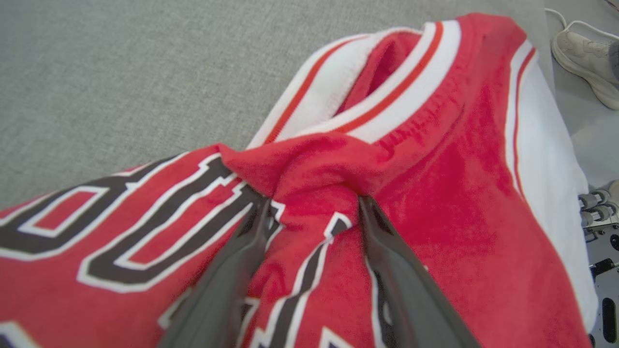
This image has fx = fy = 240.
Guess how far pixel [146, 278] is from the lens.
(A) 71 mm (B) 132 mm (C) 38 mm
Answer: (A)
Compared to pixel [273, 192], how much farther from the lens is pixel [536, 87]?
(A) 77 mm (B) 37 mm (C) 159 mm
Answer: (B)
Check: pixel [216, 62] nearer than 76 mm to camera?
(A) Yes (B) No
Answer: (B)
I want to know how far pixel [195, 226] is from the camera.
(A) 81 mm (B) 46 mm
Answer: (A)
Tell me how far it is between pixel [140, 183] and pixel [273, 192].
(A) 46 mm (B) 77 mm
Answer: (A)
